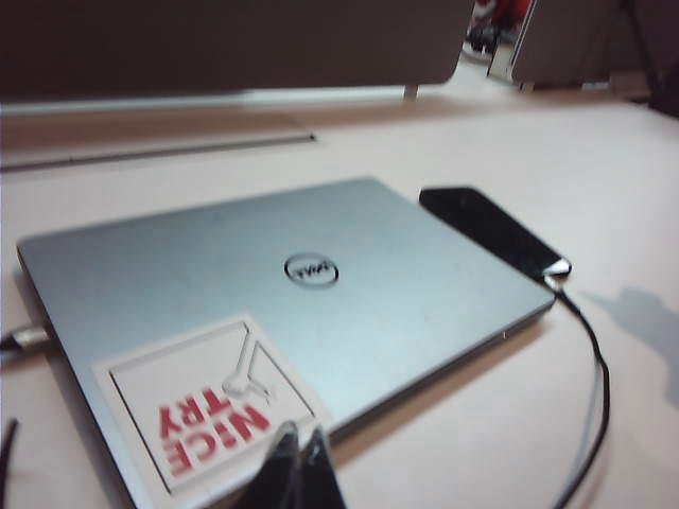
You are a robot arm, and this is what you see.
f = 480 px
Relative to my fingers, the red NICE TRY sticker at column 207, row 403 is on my left.
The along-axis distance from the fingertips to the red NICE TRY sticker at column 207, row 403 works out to 4.4 inches.
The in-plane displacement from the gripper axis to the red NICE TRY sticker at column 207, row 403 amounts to 2.5 inches left and 4.1 inches down.
